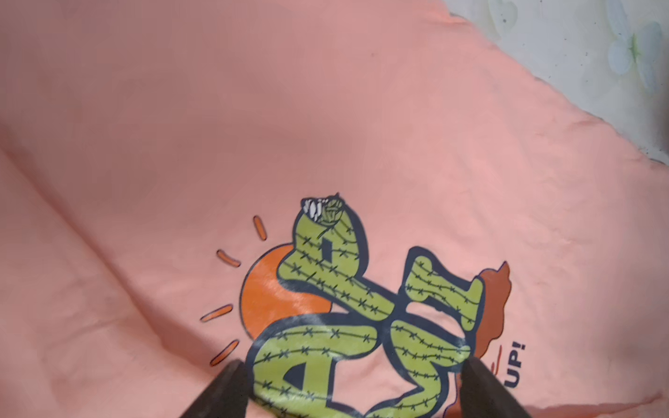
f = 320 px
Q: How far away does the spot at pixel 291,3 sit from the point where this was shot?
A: Roughly 18.7 cm
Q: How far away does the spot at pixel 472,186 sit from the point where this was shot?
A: Roughly 22.7 cm
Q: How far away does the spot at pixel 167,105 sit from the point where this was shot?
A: Roughly 16.5 cm
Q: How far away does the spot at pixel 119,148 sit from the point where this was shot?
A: Roughly 15.8 cm
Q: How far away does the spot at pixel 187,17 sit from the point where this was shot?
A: Roughly 16.9 cm
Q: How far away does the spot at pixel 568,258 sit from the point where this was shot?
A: Roughly 26.0 cm
